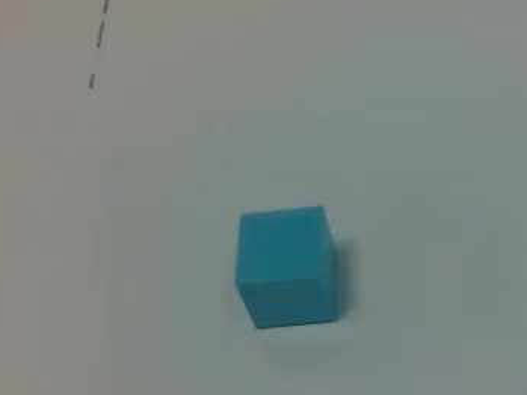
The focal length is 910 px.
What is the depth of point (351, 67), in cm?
54.0
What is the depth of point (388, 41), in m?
0.55
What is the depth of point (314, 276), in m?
0.40
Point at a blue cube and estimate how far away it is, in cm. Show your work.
Position in the image: (287, 266)
Edges: (282, 210), (291, 326)
Apparent span = √((291 - 282)² + (326 - 210)²) = 116 px
True span ≈ 5.5 cm
Depth = focal length × true span / apparent span = 910 × 5.5 / 116 = 43.1 cm
